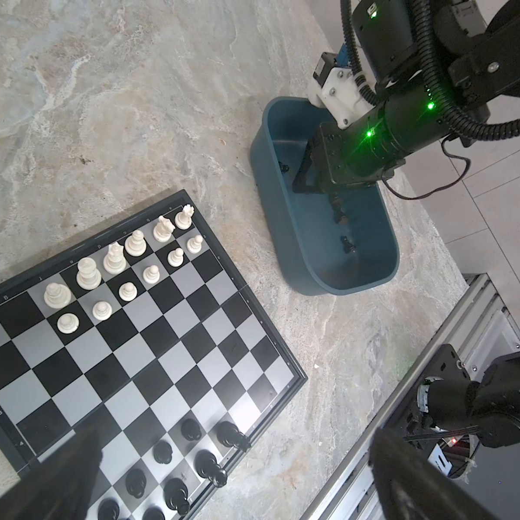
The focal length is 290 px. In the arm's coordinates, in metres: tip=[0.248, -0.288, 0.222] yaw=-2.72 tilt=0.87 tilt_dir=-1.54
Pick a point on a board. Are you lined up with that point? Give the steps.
Board: at (187, 352)
Spot straight below the gripper: (144, 404)
Error right in the image ≈ 0.037 m
Error up in the image ≈ 0.044 m
Image right, in the arm's axes = (cos(yaw), sin(yaw)) = (cos(-2.72), sin(-2.72)) = (-0.912, -0.409)
Image up, in the arm's axes = (-sin(yaw), cos(yaw)) = (0.409, -0.912)
Move = error right · image right + error up · image up = 0.037 · (-0.912, -0.409) + 0.044 · (0.409, -0.912) = (-0.016, -0.055) m
Goal = tip + move = (0.248, -0.288) + (-0.016, -0.055) = (0.232, -0.343) m
Length of the move = √((-0.016)² + (-0.055)²) = 0.057 m
Lined up (within 0.02 m)? 0.057 ≥ 0.02, so no
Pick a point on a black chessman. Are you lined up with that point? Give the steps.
Black chessman: at (208, 468)
Spot straight below the gripper: (144, 404)
Error right in the image ≈ 0.059 m
Error up in the image ≈ -0.050 m
Image right, in the arm's axes = (cos(yaw), sin(yaw)) = (cos(-2.72), sin(-2.72)) = (-0.912, -0.409)
Image up, in the arm's axes = (-sin(yaw), cos(yaw)) = (0.409, -0.912)
Move = error right · image right + error up · image up = 0.059 · (-0.912, -0.409) + (-0.050) · (0.409, -0.912) = (-0.074, 0.021) m
Goal = tip + move = (0.248, -0.288) + (-0.074, 0.021) = (0.174, -0.267) m
Length of the move = √((-0.074)² + 0.021²) = 0.077 m
Lined up (within 0.02 m)? 0.077 ≥ 0.02, so no
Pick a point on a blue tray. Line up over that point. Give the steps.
Blue tray: at (286, 123)
Spot straight below the gripper: (144, 404)
Error right in the image ≈ 0.161 m
Error up in the image ≈ 0.342 m
Image right, in the arm's axes = (cos(yaw), sin(yaw)) = (cos(-2.72), sin(-2.72)) = (-0.912, -0.409)
Image up, in the arm's axes = (-sin(yaw), cos(yaw)) = (0.409, -0.912)
Move = error right · image right + error up · image up = 0.161 · (-0.912, -0.409) + 0.342 · (0.409, -0.912) = (-0.007, -0.378) m
Goal = tip + move = (0.248, -0.288) + (-0.007, -0.378) = (0.241, -0.666) m
Length of the move = √((-0.007)² + (-0.378)²) = 0.378 m
Already lined up (within 0.02 m)? 0.378 ≥ 0.02, so no
